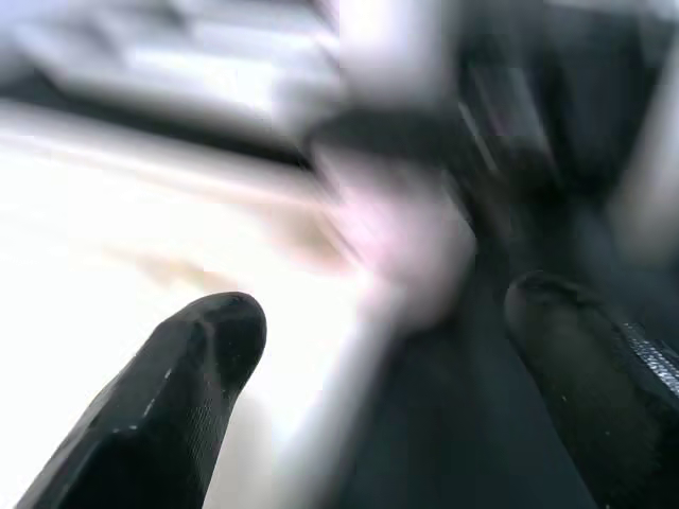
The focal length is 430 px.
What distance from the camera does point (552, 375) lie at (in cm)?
8.1

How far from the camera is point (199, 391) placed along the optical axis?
2.70 inches

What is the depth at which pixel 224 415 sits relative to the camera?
0.269 ft

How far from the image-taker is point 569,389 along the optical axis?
0.076 m

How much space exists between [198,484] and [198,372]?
0.018m

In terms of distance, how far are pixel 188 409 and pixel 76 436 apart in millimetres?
14

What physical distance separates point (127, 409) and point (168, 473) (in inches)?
0.43

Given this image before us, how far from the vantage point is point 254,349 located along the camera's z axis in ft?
0.314

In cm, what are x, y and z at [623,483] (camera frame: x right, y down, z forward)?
(4.2, 3.5, 6.5)

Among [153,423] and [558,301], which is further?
[558,301]

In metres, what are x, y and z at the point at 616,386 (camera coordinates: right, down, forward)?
(0.041, 0.020, 0.064)

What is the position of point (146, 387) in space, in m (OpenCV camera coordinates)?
(-0.028, 0.019, 0.061)

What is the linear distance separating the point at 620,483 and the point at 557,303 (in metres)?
0.031

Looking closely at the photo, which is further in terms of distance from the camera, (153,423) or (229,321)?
(229,321)

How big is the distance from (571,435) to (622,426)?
0.016 meters

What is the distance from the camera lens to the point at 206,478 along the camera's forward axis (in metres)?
0.073

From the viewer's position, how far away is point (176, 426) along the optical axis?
61 millimetres

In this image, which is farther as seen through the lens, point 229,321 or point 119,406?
point 229,321

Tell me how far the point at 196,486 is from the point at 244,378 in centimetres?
2.7

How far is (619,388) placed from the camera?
0.064 m

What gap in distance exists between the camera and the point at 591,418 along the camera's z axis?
71mm
